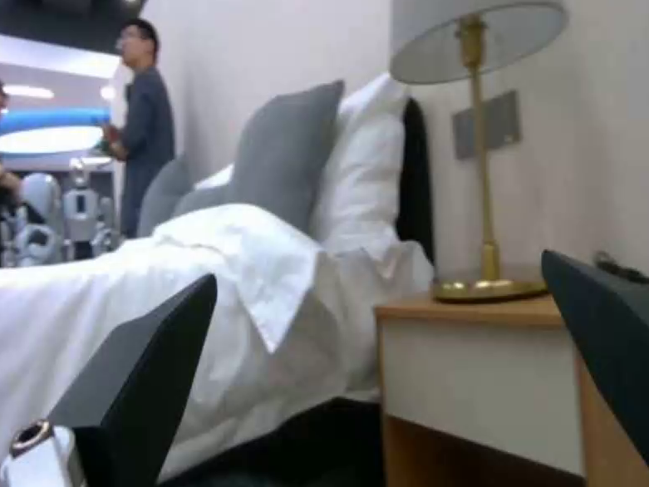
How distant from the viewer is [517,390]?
1.892ft

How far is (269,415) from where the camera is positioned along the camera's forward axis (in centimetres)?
69.5

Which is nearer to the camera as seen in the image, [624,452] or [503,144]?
[624,452]

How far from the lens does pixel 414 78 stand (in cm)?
82.9

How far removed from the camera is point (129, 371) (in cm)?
8.9

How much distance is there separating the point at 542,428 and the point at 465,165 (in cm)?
56.1

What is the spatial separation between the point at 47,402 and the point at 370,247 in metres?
0.632

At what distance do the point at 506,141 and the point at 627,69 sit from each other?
255 millimetres

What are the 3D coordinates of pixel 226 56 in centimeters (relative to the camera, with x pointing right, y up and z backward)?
(-50.7, 72.9, -214.2)

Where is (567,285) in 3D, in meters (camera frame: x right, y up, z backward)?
(0.068, -0.009, -0.112)

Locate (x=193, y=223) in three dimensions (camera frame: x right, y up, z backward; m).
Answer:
(-0.254, 0.030, -0.815)

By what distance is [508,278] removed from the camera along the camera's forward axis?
2.200 ft

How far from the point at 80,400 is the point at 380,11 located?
1.312 meters

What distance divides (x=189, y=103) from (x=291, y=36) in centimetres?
120.2

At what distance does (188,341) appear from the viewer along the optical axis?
11.3 centimetres

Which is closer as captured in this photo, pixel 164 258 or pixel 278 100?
pixel 164 258

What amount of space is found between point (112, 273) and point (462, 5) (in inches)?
23.86

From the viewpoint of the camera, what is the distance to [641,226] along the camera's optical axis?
27.98 inches

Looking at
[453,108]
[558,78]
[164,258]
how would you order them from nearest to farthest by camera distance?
[164,258], [558,78], [453,108]

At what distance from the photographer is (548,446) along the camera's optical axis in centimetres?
54.8

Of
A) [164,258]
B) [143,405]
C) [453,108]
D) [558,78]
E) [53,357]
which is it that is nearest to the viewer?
[143,405]

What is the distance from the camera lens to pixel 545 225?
0.853m

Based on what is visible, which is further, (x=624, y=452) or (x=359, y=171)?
(x=359, y=171)
